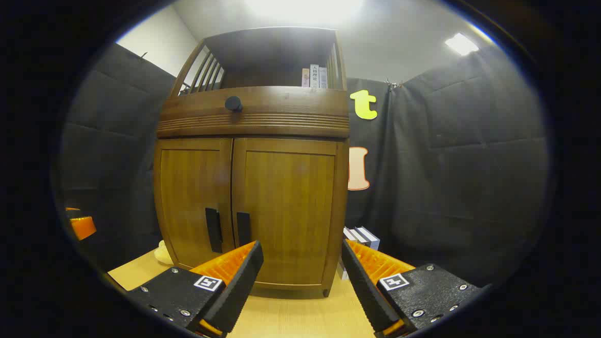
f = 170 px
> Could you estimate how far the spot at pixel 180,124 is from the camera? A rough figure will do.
35 centimetres
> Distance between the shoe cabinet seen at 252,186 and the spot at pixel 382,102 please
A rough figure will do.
116 centimetres
